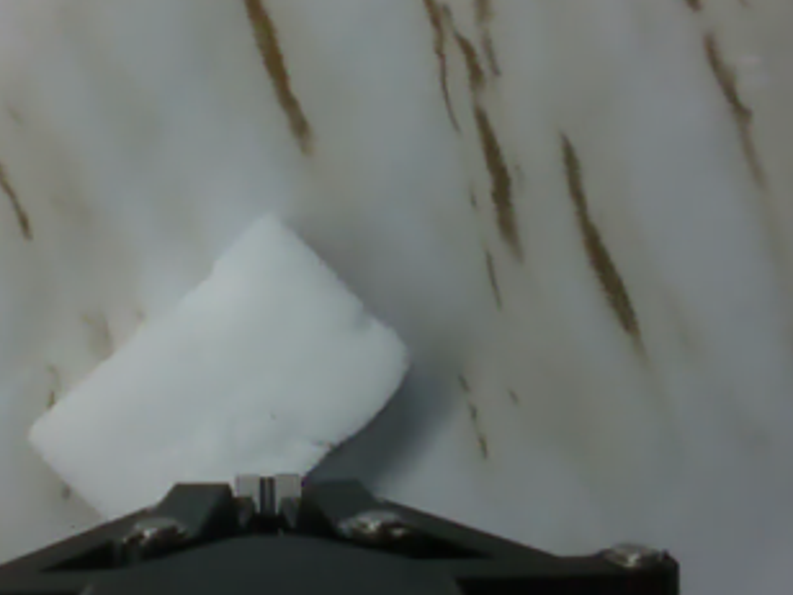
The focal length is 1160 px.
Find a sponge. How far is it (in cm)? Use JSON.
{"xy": [248, 377], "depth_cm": 34.5}
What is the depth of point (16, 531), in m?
0.361
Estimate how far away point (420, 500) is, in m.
0.374
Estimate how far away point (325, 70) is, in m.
0.376
